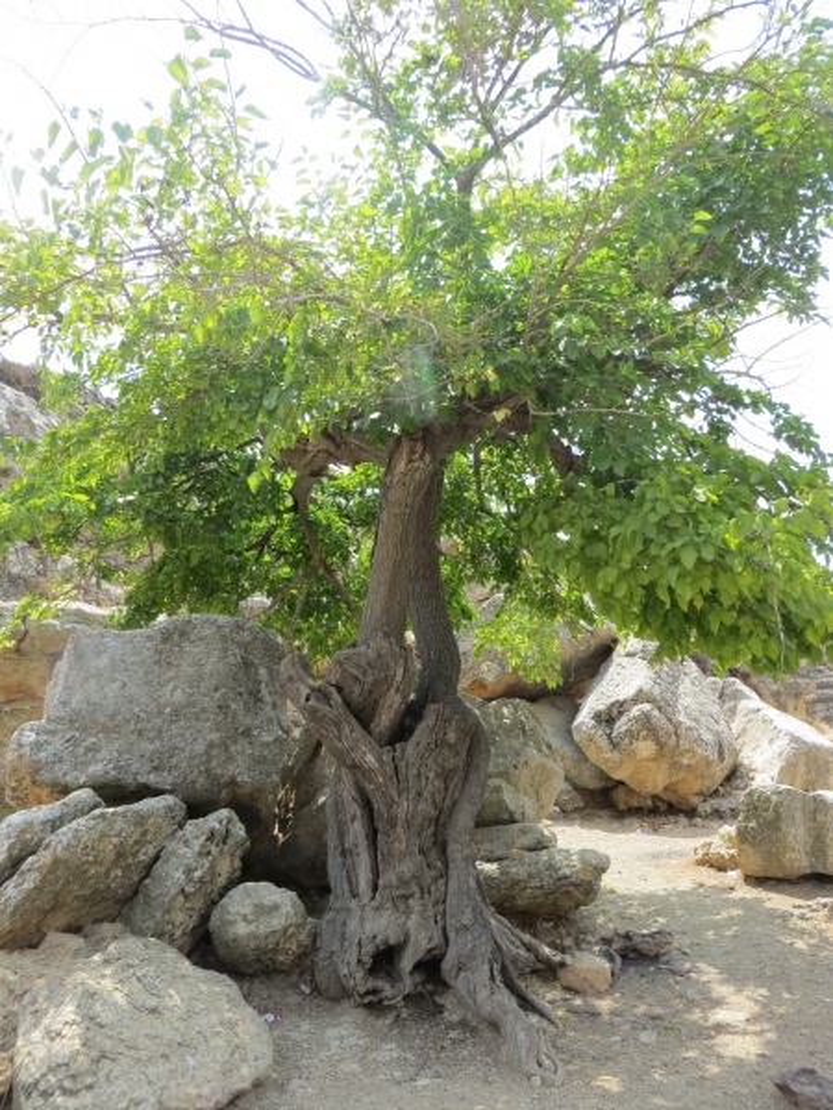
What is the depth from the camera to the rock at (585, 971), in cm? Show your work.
Edges: (557, 973), (613, 973)
Actual size across the line of sight ≈ 38.4 cm
Size in the image = 613 - 557 = 56 px
Focal length ≈ 930 px
Distance from the camera = focal length * actual size / size in the image = 930 * 38.4 / 56 = 637.7 cm
